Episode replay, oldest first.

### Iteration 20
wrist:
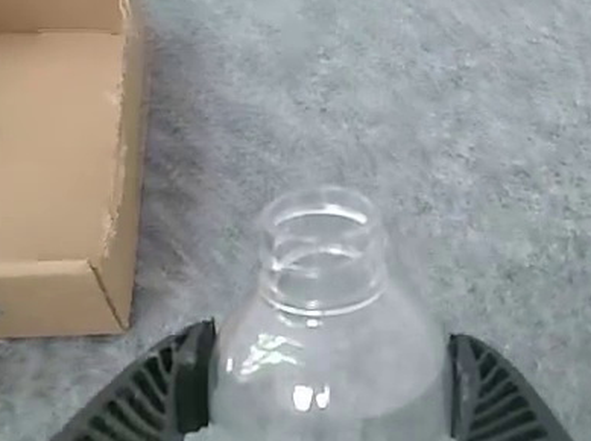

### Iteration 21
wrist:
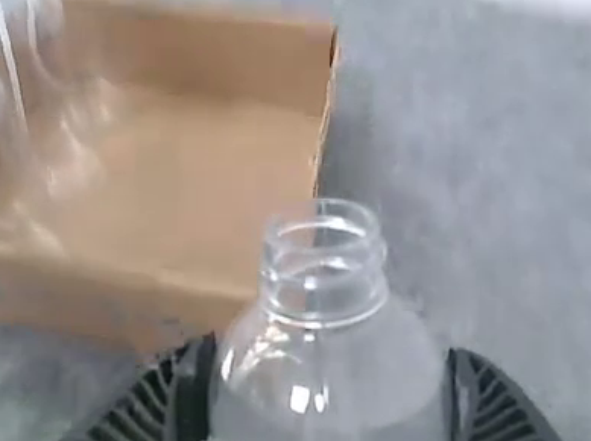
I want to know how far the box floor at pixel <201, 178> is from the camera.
I'd estimate 14.5 inches.
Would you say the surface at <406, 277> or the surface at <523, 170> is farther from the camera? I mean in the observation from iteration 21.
It's the surface at <523, 170>.
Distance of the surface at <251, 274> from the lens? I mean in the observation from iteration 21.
Close to 12.9 inches.
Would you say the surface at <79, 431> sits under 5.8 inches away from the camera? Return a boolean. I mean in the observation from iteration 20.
true
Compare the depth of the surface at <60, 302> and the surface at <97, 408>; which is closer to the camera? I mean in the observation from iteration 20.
The surface at <97, 408> is closer to the camera.
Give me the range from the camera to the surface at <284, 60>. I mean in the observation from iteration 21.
I'd say 14.1 inches.
